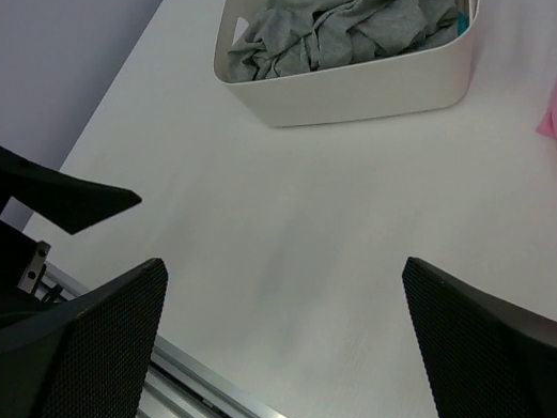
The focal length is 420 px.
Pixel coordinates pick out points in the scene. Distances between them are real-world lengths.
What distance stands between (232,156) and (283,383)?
30.5cm

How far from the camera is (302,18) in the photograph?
469mm

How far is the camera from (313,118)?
0.53 m

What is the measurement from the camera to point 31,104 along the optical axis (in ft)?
2.31

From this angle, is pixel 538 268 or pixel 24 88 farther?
pixel 24 88

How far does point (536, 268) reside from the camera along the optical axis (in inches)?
15.15

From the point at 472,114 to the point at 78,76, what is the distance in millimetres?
660

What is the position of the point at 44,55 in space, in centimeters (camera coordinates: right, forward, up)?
(-38.9, 69.9, 25.6)

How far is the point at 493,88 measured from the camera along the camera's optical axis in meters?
0.47

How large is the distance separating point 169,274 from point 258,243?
5.25 inches

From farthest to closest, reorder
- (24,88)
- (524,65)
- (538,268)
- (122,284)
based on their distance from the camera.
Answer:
1. (24,88)
2. (524,65)
3. (538,268)
4. (122,284)

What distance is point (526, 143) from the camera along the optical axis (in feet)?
1.42

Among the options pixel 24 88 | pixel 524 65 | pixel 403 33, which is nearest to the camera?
pixel 403 33

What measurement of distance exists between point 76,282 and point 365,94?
0.49 metres

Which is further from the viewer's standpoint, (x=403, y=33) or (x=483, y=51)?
(x=483, y=51)

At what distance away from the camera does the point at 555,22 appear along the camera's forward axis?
46.9cm

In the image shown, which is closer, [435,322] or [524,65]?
[435,322]

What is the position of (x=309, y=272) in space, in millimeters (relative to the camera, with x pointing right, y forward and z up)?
(35, 477, -72)

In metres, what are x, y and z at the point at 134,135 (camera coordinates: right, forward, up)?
(-0.237, 0.692, 0.121)

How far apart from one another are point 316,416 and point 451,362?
35.2cm

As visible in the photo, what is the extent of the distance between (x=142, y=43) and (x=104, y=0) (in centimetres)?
9.4

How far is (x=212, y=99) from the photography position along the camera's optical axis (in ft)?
2.13

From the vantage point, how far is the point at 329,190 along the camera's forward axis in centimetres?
50.5
